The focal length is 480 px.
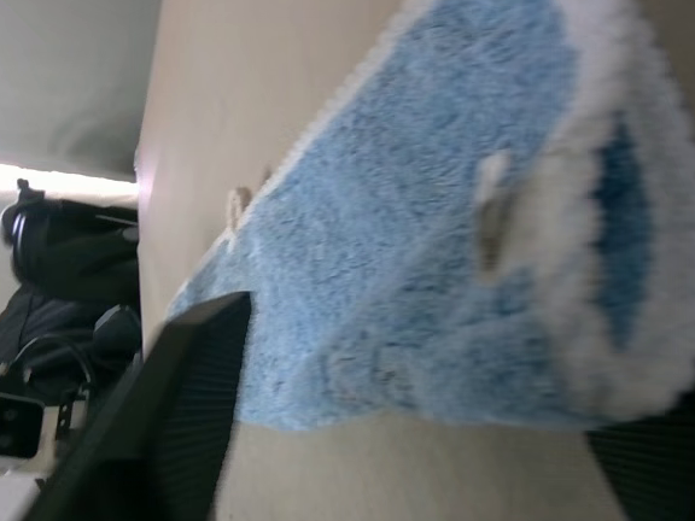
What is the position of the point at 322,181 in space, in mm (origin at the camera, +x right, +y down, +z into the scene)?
(-8, -25, 151)

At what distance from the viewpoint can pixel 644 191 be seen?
0.072 meters

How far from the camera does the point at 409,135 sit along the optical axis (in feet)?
0.385

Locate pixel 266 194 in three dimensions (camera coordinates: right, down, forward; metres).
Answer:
(-0.034, -0.027, 0.197)

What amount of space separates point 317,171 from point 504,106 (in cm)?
7.3

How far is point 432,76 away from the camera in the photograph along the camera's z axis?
11.2 cm

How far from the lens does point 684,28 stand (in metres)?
0.081

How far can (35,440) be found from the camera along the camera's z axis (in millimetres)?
314

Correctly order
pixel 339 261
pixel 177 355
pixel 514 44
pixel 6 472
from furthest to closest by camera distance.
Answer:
pixel 6 472, pixel 339 261, pixel 514 44, pixel 177 355

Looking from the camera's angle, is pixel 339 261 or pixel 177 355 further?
pixel 339 261

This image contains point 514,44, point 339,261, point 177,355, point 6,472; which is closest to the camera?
point 177,355

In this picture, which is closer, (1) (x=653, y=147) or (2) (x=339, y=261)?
(1) (x=653, y=147)

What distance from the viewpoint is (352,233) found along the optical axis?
13.7 centimetres

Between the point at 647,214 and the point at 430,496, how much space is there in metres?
0.091

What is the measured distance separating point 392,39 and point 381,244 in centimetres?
5.8

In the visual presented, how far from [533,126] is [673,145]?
23 mm

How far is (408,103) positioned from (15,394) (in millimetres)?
346

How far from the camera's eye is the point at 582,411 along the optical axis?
2.77 inches

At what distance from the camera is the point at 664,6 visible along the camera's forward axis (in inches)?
3.30

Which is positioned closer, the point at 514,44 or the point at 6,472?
the point at 514,44

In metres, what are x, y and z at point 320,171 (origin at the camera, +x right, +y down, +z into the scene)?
(-0.009, -0.028, 0.153)

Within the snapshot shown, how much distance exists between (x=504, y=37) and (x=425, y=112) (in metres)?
0.024

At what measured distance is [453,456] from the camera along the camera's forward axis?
4.63 inches
